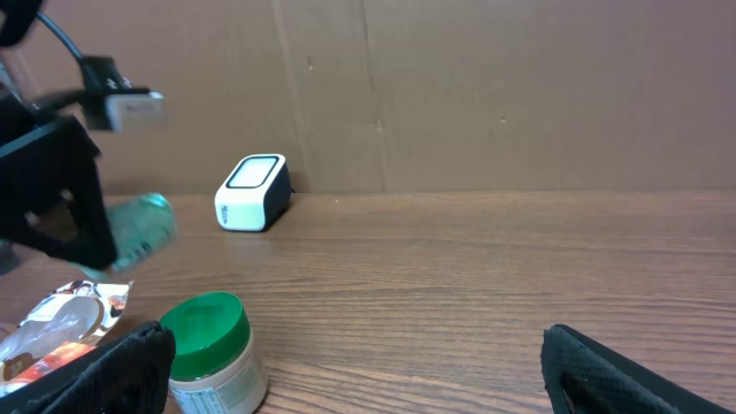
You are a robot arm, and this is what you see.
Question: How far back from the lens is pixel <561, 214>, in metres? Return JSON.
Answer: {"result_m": 0.511}

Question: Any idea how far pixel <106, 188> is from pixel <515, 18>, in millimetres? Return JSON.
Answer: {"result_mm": 922}

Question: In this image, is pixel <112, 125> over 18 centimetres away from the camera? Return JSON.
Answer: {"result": true}

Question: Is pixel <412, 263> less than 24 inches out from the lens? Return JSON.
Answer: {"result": true}

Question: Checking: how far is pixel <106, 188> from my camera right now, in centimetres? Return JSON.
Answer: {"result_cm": 87.6}

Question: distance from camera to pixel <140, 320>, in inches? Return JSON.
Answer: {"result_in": 16.6}

